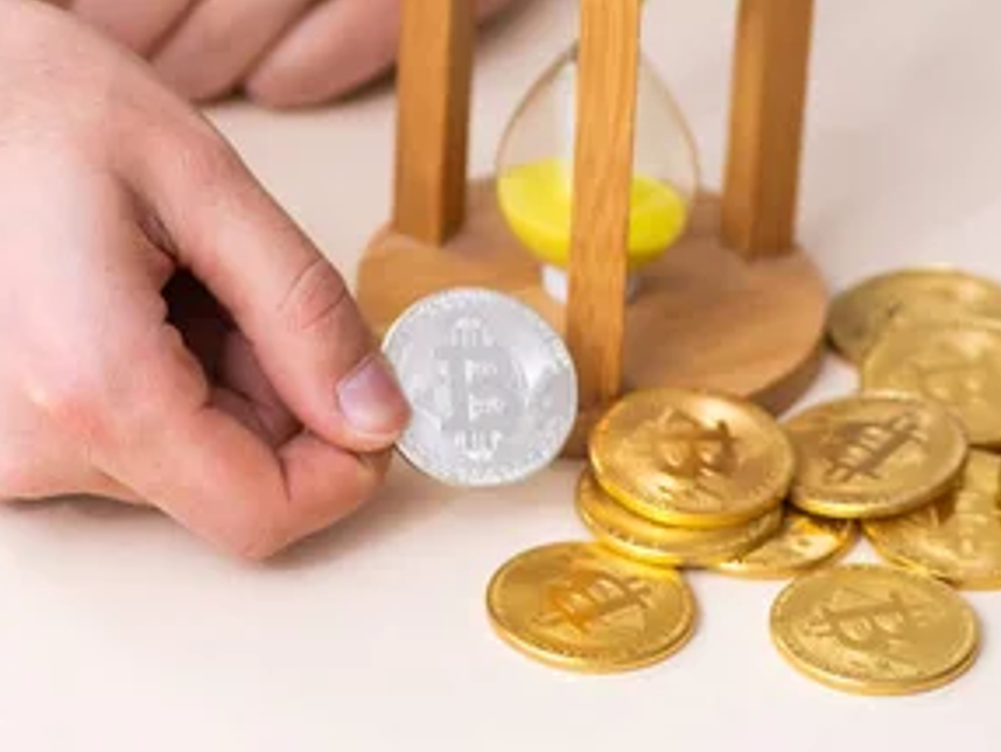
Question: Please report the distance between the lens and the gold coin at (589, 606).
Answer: Roughly 818 mm

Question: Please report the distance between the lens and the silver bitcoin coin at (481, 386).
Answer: Roughly 848 mm

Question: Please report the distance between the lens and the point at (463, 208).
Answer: Roughly 913 mm

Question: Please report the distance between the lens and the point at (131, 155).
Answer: Roughly 825 mm

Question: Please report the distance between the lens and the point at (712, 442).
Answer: Roughly 851 mm

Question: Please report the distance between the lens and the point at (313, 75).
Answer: Roughly 962 mm

